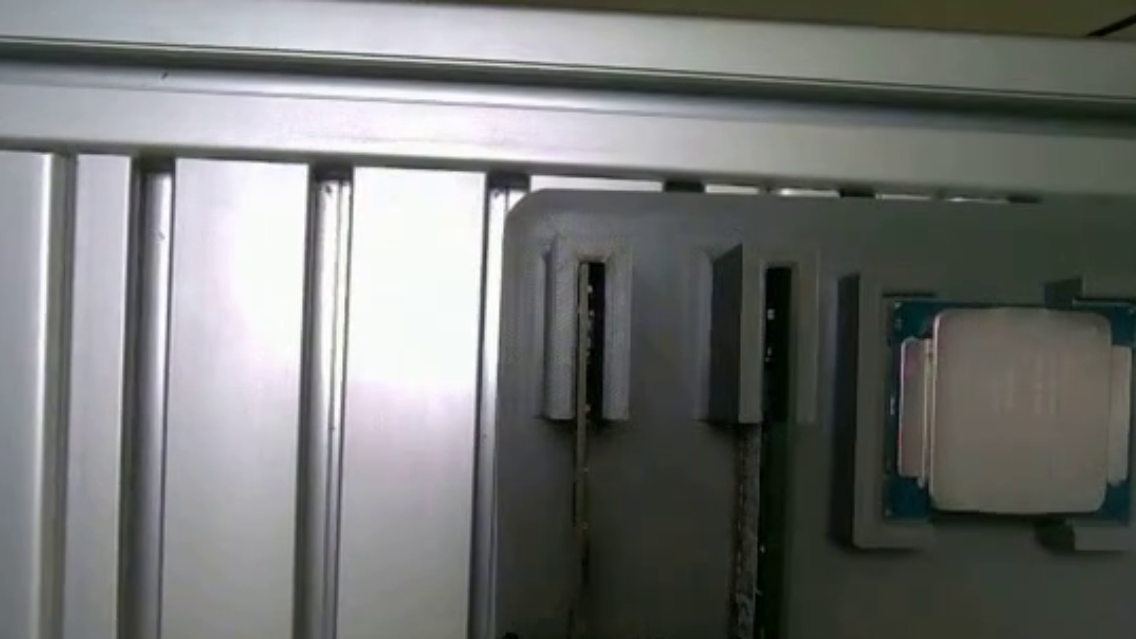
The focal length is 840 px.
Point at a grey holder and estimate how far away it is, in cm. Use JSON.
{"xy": [675, 604], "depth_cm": 17.9}
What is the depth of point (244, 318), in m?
0.184
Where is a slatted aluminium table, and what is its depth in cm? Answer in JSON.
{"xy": [231, 460], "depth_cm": 18.5}
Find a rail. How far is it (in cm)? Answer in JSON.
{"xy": [462, 89], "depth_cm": 18.6}
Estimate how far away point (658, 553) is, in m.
0.179
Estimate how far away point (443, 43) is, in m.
0.182
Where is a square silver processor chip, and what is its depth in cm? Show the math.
Location: (1014, 409)
Edge pixels: (1025, 307), (1025, 515)
Apparent size = 515 - 307 = 208 px
Actual size ~ 4.2 cm
Distance = focal length * actual size / apparent size = 840 * 4.2 / 208 = 17.0 cm
